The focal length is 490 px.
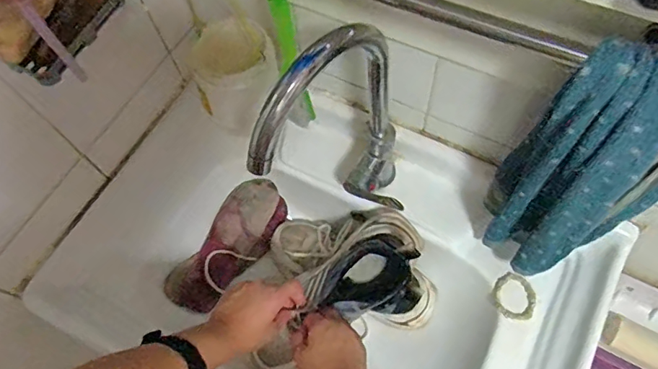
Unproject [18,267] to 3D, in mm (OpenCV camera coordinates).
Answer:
(-406, 108, 636)

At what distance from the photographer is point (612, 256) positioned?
0.629 metres

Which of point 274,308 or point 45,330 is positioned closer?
point 274,308

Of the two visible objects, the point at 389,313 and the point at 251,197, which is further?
the point at 251,197

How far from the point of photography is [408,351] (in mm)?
726

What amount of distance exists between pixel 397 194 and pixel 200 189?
31.0 centimetres

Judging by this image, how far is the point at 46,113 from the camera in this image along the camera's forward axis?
596mm

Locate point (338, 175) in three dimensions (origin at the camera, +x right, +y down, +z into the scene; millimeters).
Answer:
(15, -14, 742)

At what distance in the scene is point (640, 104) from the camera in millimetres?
359

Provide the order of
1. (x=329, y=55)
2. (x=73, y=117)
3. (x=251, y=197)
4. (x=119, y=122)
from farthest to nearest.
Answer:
(x=251, y=197) > (x=119, y=122) > (x=73, y=117) > (x=329, y=55)

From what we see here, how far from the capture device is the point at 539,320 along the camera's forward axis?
636 mm

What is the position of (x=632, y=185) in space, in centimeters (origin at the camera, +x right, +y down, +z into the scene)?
(26.6, 0.1, 42.6)

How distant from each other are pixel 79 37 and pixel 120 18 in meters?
0.151

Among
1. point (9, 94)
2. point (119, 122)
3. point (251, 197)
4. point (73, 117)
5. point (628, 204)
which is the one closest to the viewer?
point (628, 204)

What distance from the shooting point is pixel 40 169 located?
0.618 meters

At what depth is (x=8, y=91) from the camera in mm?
544

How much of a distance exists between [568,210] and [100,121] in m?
0.588

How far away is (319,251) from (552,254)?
33.6cm

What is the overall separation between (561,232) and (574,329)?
16.7cm

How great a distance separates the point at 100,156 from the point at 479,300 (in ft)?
1.870

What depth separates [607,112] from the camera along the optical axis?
0.380 m

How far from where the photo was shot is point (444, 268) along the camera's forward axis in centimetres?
75.8

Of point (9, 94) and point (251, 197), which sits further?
point (251, 197)
